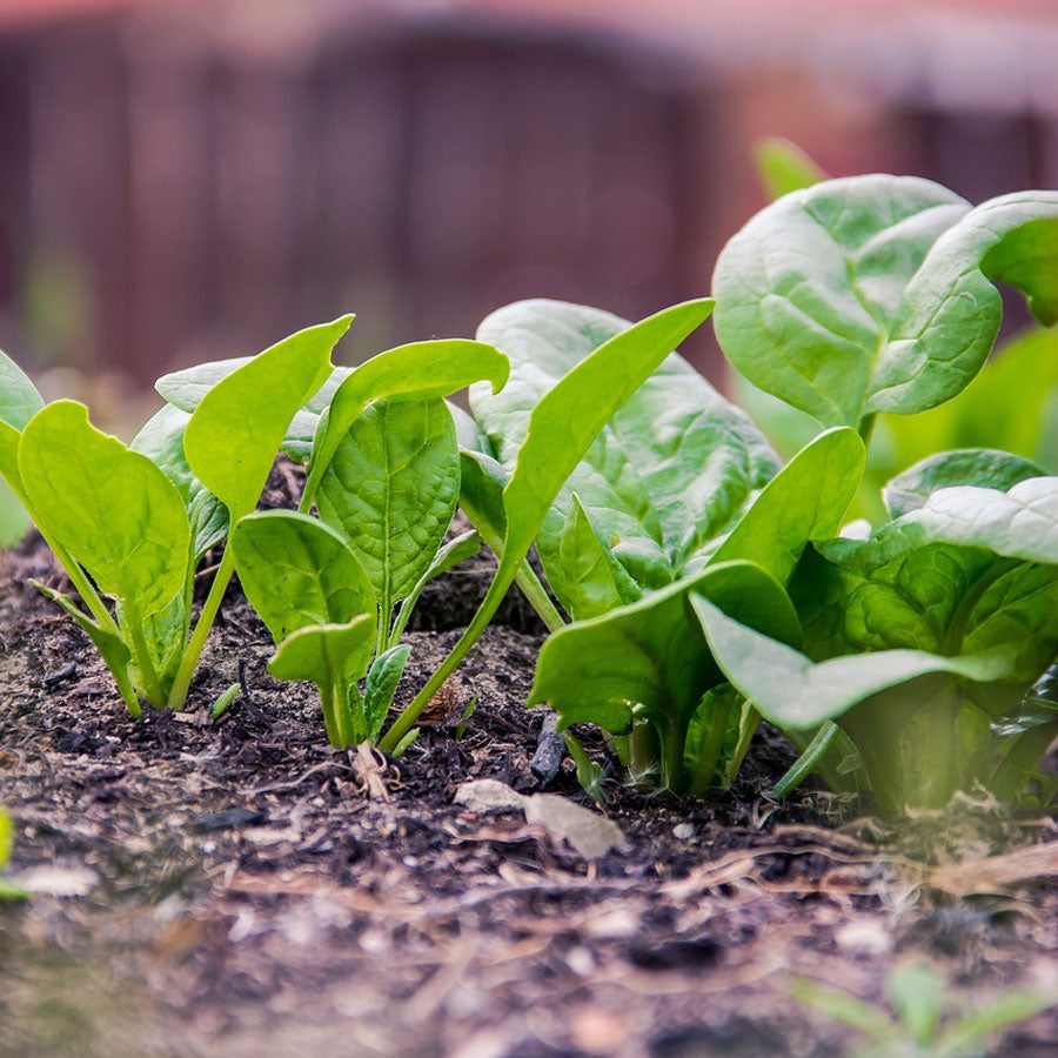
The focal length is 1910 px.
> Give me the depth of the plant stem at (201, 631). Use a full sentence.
The plant stem at (201, 631) appears at a camera distance of 0.44 m.
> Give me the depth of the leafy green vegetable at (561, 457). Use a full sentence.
The leafy green vegetable at (561, 457) appears at a camera distance of 0.41 m.
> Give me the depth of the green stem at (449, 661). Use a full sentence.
The green stem at (449, 661) appears at a camera distance of 0.43 m.
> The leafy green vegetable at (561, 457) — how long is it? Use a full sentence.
The longest visible dimension of the leafy green vegetable at (561, 457) is 0.11 m.
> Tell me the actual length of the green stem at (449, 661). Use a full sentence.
Lengthwise, the green stem at (449, 661) comes in at around 0.05 m.
